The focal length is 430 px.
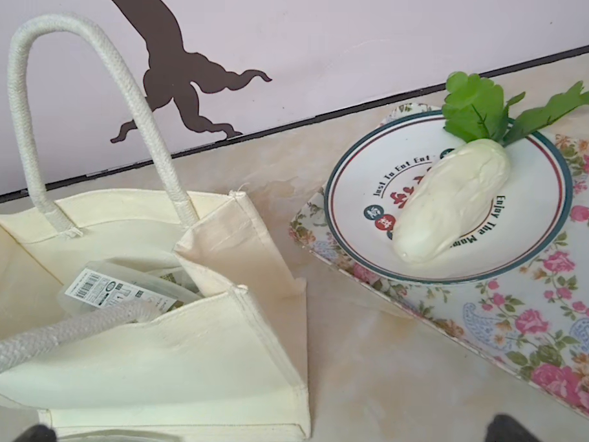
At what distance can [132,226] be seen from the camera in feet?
1.09

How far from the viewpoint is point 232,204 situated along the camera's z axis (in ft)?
0.91

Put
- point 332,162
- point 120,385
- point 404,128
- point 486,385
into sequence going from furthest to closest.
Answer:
point 332,162, point 404,128, point 486,385, point 120,385

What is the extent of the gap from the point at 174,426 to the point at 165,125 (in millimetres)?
393

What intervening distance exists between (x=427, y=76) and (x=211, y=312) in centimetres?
44.8

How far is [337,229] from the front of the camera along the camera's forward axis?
1.305 feet

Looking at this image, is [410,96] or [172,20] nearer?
[172,20]

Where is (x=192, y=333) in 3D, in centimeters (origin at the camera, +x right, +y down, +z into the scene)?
(-5.6, 5.6, 23.3)

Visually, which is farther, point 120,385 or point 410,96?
point 410,96

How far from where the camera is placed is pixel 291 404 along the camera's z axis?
30.7 cm

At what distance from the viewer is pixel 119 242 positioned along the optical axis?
1.137 ft

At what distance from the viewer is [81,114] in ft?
1.95

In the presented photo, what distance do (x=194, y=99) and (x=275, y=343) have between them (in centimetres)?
41.6

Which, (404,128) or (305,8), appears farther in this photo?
(305,8)

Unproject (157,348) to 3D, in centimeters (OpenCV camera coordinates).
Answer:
(-7.7, 6.5, 24.0)

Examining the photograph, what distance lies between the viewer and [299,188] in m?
0.48

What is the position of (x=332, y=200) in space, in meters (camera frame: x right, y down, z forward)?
(0.035, -0.019, 0.421)

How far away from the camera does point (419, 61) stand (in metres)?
0.54

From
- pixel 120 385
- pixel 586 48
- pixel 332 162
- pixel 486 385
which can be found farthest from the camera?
pixel 586 48

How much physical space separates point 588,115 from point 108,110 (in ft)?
1.87

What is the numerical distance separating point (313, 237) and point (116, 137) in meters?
0.36

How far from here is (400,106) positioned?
520 millimetres

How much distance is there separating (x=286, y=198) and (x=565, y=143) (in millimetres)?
266
